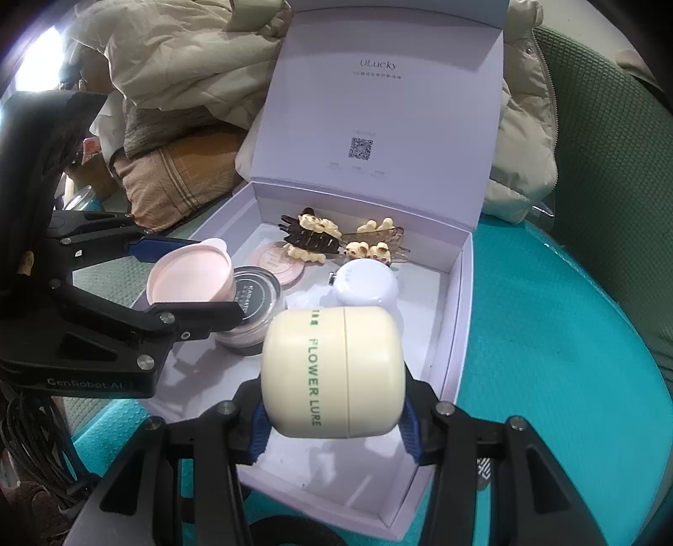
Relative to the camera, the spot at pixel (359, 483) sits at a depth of 13.1 centimetres.
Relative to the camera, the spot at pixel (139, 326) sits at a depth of 8.1 centimetres.
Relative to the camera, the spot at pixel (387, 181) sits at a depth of 19.5 centimetres.
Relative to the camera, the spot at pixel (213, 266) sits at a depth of 14.0 centimetres.
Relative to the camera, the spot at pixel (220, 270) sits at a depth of 13.9 centimetres.
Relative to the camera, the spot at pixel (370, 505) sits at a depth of 12.1 centimetres.
